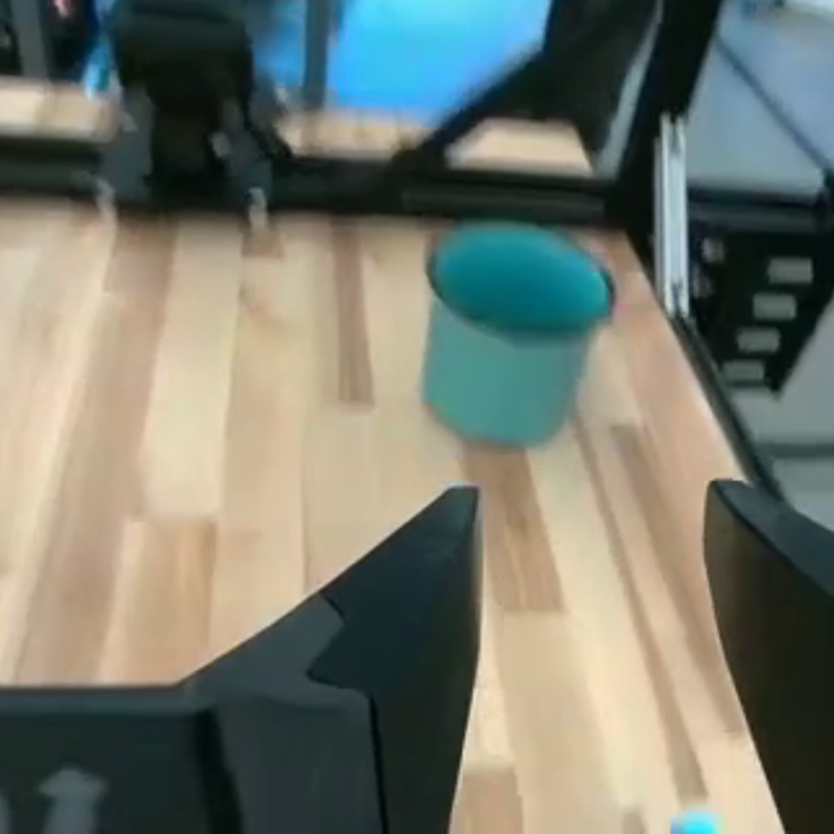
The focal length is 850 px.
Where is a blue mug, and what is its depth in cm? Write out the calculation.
Location: (523, 289)
Opposite edges: (513, 446), (525, 228)
Size in the image = √((525 - 513)² + (446 - 228)²) = 218 px
Actual size ≈ 13.5 cm
Distance = focal length × actual size / size in the image = 850 × 13.5 / 218 = 52.6 cm
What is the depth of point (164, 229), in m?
0.621
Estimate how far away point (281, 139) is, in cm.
67.2
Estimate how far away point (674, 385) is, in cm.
59.7
